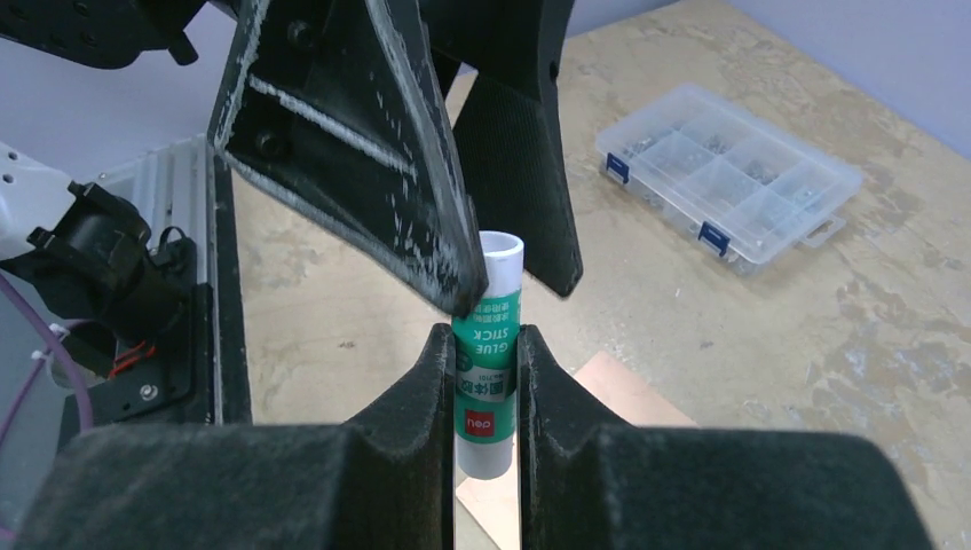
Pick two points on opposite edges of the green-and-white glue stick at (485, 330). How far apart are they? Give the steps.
Actual span ≈ 7.2 cm
Endpoints: (478, 478), (490, 231)
Apparent span = √((490 − 478)² + (478 − 231)²) = 247 px
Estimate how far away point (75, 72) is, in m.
0.551
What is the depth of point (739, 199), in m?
0.430
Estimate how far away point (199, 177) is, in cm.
61.3
